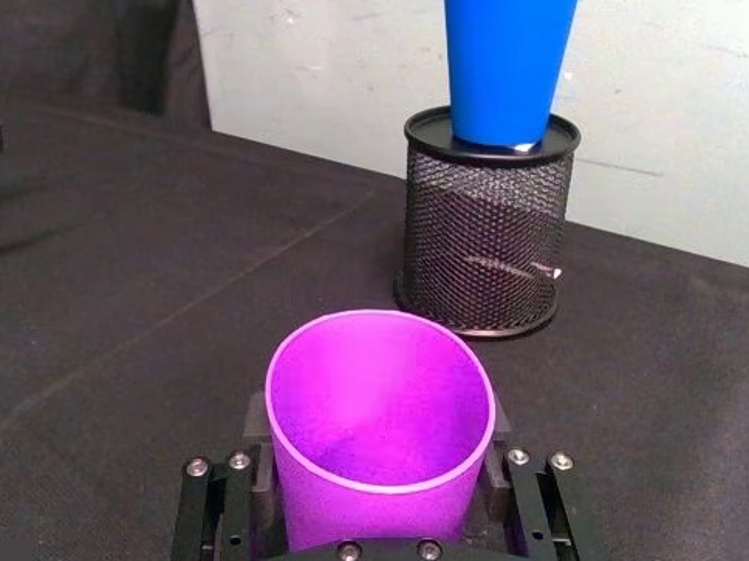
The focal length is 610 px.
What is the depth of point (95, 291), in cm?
35.5
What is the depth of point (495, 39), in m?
0.258
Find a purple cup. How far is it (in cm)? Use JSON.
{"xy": [379, 399], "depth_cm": 16.8}
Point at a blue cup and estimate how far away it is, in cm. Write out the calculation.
Position in the image: (509, 5)
Edges: (448, 50), (564, 50)
Size in pixels = 564 - 448 = 116 px
Real size: about 5.0 cm
Distance from the camera = focal length * real size / size in pixels = 610 * 5.0 / 116 = 26.3 cm
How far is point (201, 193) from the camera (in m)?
0.487
